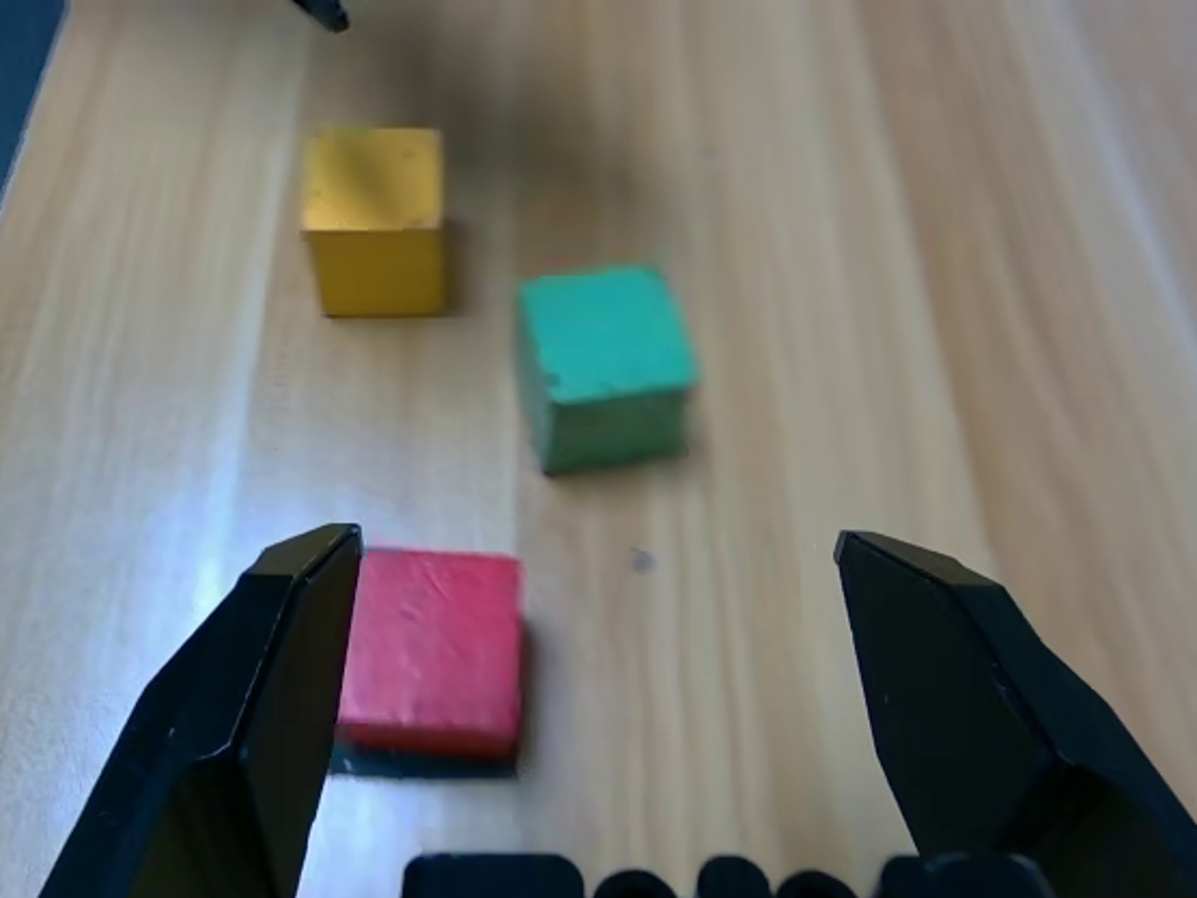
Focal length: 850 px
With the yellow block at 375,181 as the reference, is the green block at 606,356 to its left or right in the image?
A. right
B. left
A
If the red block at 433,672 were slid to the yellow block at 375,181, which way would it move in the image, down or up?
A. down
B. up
B
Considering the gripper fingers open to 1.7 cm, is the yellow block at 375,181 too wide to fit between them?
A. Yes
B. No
A
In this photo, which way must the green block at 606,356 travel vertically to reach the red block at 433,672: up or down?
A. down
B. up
A
